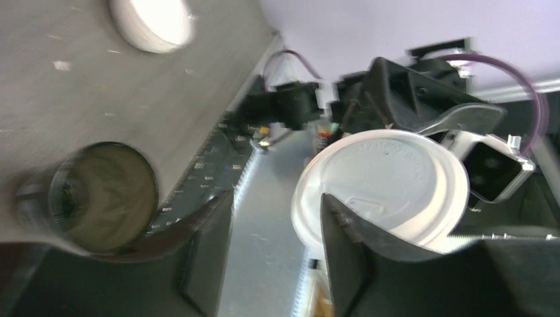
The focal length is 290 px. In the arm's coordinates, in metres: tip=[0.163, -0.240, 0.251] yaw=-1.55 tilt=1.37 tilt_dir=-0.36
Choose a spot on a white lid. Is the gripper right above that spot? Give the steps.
White lid: at (385, 170)
Where the gripper would land: (47, 212)
Error right in the image ≈ 0.034 m
Error up in the image ≈ 0.014 m
Image right, in the arm's axes = (cos(yaw), sin(yaw)) = (cos(-1.55), sin(-1.55)) = (0.021, -1.000)
Image up, in the arm's axes = (-sin(yaw), cos(yaw)) = (1.000, 0.021)
Move = error right · image right + error up · image up = 0.034 · (0.021, -1.000) + 0.014 · (1.000, 0.021) = (0.015, -0.034) m
Target = tip + move = (0.163, -0.240) + (0.015, -0.034) = (0.178, -0.274) m
Length of the move = √(0.015² + (-0.034)²) = 0.037 m
Lined up (within 0.02 m)? 0.037 ≥ 0.02, so no
